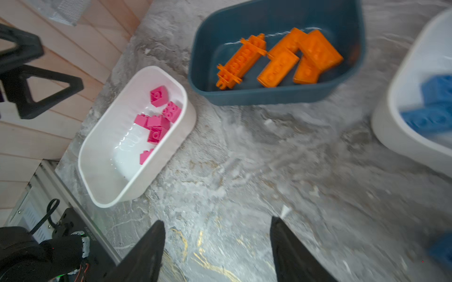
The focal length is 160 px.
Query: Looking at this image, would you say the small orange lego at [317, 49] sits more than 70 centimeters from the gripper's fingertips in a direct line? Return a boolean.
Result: false
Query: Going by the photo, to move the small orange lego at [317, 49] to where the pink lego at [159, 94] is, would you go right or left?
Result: left
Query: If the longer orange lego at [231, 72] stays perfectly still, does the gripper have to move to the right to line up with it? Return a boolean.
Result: true
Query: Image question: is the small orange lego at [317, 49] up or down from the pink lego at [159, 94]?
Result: up
